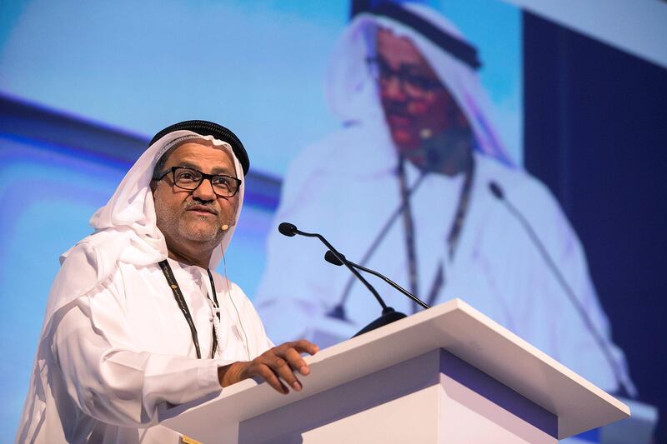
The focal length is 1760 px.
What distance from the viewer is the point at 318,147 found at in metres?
8.66

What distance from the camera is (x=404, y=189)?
358 inches

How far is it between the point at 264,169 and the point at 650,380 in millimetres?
2972

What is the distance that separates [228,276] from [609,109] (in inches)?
159

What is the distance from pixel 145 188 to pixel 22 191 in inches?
49.6

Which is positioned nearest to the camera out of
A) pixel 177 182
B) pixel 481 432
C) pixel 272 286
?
pixel 481 432

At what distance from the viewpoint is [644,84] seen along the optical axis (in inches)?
451

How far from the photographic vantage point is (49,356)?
15.9 feet

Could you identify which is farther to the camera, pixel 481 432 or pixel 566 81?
pixel 566 81

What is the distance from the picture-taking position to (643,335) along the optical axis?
10195mm

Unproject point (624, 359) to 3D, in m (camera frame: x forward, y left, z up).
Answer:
(9.87, -1.63, -0.77)

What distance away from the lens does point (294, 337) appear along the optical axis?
7906 mm

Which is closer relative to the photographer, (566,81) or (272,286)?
(272,286)

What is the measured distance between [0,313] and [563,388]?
338 centimetres

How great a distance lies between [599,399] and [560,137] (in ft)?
21.6

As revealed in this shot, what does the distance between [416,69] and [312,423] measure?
5891mm

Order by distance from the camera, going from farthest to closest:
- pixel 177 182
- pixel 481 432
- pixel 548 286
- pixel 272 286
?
pixel 548 286 → pixel 272 286 → pixel 177 182 → pixel 481 432

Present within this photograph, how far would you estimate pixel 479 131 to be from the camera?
9.77 meters

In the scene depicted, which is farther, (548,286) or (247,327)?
(548,286)

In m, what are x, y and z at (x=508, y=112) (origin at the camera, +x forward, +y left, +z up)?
(10.07, -1.00, 0.63)

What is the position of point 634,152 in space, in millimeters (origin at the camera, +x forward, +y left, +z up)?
(11094, -1901, 442)

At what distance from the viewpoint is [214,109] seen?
26.7 ft

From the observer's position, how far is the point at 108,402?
420 centimetres
